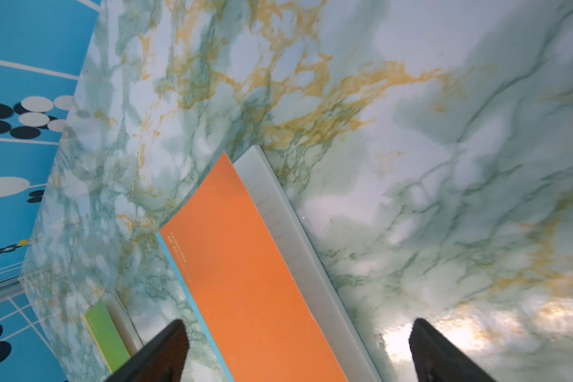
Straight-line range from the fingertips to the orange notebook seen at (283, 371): 10.4 cm.
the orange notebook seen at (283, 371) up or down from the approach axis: Down.
